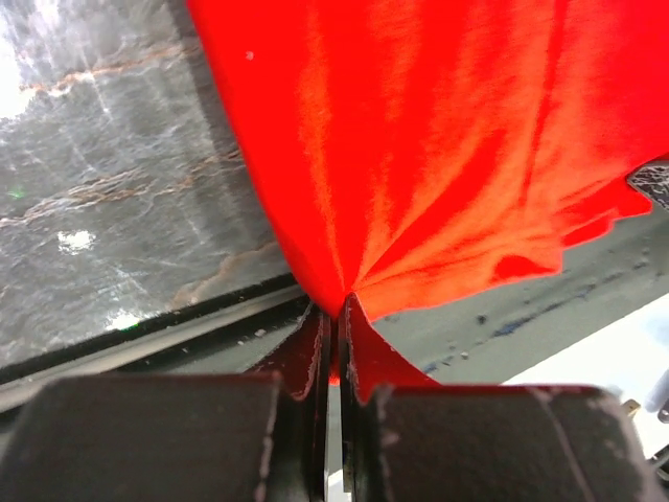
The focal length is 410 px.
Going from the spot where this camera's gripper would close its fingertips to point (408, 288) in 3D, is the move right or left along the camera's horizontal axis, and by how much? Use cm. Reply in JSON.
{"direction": "right", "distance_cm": 2.9}

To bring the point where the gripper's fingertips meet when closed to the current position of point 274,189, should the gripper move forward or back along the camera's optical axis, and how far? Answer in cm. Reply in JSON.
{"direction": "back", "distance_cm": 2.8}

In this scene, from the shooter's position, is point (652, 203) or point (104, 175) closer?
point (104, 175)

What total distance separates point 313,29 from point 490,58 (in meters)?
0.06

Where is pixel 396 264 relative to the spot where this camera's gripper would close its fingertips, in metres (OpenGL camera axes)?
(0.023, 0.014, -0.007)

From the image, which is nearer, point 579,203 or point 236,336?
point 236,336

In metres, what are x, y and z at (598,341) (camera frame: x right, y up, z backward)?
(0.192, -0.066, -0.301)

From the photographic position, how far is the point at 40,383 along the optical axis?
0.402ft

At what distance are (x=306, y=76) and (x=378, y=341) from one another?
2.86 inches

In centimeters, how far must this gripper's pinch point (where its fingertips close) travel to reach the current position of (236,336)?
3.8

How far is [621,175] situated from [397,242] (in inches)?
5.18

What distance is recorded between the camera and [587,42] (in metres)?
0.15

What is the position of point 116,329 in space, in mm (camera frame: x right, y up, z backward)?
(-69, -24, -125)

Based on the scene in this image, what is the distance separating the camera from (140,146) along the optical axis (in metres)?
0.10

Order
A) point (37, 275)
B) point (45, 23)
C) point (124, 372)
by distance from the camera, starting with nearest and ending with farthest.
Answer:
point (45, 23) → point (37, 275) → point (124, 372)

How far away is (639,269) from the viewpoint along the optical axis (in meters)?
0.27

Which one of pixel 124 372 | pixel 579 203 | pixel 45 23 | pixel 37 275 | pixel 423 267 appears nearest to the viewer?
pixel 45 23

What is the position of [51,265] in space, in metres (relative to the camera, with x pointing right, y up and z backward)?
(-0.076, -0.003, -0.107)

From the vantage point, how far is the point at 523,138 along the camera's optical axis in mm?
158

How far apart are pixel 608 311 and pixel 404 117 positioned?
0.24 meters

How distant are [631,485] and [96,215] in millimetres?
117

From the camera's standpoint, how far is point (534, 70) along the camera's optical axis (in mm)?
145

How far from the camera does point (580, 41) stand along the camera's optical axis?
14.8cm

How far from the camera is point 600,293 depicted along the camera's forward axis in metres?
0.26

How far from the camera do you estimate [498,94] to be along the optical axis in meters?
0.14

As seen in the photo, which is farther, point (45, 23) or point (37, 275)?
point (37, 275)

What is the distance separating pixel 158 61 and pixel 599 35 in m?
0.15
